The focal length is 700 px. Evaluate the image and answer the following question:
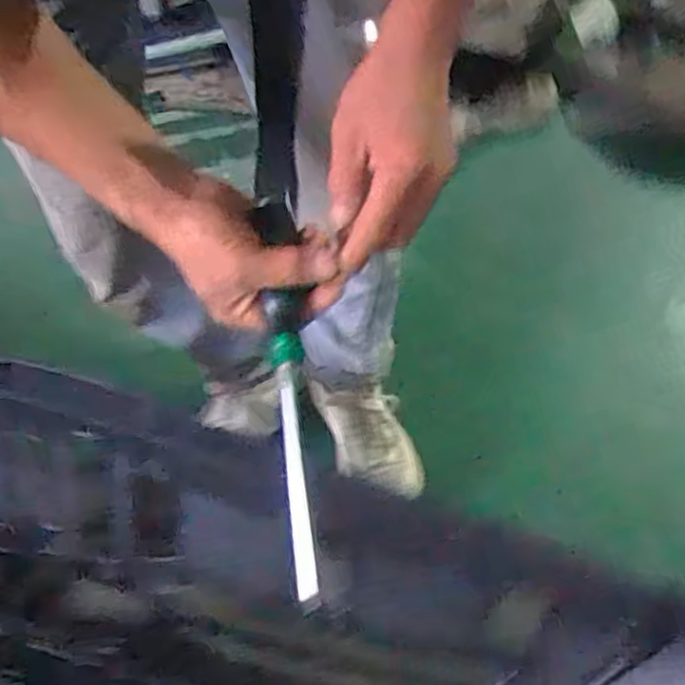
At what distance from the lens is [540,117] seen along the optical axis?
1446 mm

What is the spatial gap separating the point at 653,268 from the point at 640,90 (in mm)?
426

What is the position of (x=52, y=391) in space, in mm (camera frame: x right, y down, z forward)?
(-395, 67, 949)

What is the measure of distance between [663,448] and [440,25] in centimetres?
89.9

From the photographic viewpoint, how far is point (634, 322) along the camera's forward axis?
4.044 feet

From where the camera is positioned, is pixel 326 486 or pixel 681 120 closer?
pixel 326 486

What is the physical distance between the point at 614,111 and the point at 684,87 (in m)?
0.135

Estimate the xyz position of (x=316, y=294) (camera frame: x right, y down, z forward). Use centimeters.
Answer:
(-1.7, -3.3, 47.0)

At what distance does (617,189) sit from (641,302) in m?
0.268

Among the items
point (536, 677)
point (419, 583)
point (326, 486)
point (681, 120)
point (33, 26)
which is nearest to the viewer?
point (33, 26)

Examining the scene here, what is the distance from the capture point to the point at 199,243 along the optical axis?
1.480ft

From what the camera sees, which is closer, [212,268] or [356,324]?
[212,268]

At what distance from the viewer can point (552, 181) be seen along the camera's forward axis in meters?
1.406

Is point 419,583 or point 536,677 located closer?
point 536,677

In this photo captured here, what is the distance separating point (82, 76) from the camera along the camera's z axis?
458 millimetres

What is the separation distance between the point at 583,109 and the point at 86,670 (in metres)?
1.376

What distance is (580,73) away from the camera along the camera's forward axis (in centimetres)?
150.7

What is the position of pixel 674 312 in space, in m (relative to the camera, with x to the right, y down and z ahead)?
(0.583, -0.053, 1.222)

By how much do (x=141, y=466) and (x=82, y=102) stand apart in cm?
54.7

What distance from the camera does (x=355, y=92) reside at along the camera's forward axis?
1.420ft

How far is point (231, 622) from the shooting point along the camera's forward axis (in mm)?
846

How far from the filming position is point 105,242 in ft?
2.105

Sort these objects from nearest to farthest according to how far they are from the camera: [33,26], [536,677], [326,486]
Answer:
[33,26] → [536,677] → [326,486]
